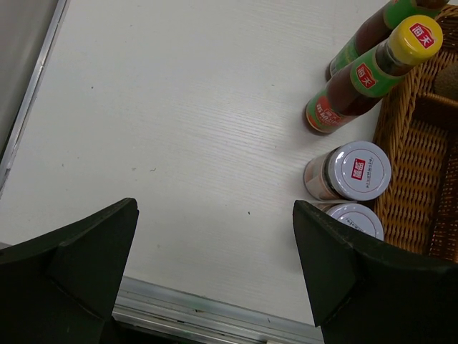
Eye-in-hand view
whats the distance to the jar at column 353, row 172 from the gripper fingers 18.8 cm
The yellow-capped bottle at column 358, row 86 on the left side of the tool? No
Advance the TCP 9 cm along its approach direction: would it remain short of the yellow-capped bottle at column 358, row 86? Yes
